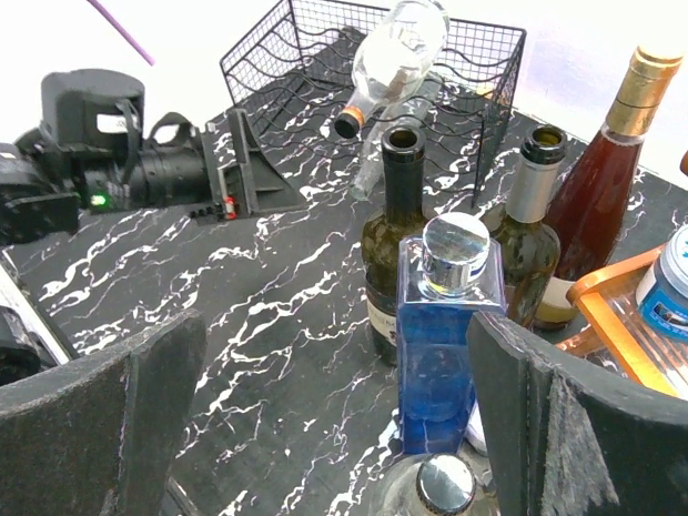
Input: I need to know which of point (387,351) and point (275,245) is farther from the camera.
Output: point (275,245)
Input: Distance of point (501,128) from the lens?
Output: 740 mm
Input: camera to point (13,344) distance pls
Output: 450 mm
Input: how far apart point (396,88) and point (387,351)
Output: 316 mm
